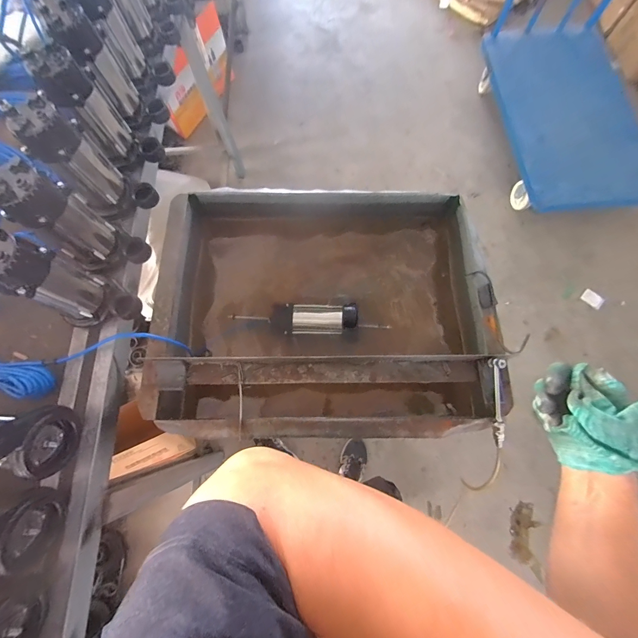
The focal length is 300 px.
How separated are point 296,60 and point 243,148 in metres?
0.696

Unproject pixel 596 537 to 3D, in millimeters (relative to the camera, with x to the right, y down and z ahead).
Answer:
(322, 254, 352)

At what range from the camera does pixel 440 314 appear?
2.760 feet

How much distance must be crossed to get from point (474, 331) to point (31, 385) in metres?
0.934

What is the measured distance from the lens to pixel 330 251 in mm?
841

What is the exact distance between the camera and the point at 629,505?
1.133ft

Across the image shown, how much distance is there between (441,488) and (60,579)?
1.222 metres

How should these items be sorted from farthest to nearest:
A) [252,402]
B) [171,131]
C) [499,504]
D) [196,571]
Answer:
1. [171,131]
2. [499,504]
3. [252,402]
4. [196,571]

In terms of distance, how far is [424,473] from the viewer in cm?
128.3

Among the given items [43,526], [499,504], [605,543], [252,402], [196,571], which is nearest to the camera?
[196,571]

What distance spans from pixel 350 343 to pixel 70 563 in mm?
696

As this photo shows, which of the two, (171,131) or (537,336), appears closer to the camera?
(537,336)

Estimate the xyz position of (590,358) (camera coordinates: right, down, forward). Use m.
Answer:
(1.304, 0.192, 1.461)

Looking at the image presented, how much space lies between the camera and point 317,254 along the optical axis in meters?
0.850

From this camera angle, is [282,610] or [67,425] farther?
[67,425]

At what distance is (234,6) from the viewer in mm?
1798

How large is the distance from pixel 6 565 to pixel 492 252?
1909mm

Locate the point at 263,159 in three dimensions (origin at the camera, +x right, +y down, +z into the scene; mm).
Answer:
(-313, -896, 1715)

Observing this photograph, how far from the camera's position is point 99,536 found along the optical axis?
0.584m

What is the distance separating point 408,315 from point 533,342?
0.969m

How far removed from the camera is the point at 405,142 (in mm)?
1794

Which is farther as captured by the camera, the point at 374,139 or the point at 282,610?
the point at 374,139

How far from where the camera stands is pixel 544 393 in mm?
380
